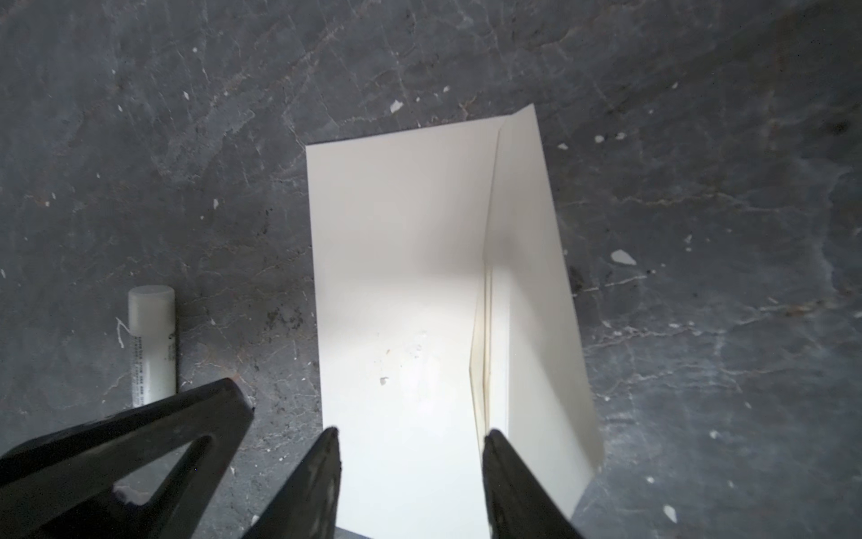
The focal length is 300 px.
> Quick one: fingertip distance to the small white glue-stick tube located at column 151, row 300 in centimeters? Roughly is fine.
22
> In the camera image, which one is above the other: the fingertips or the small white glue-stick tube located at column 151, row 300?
the small white glue-stick tube located at column 151, row 300
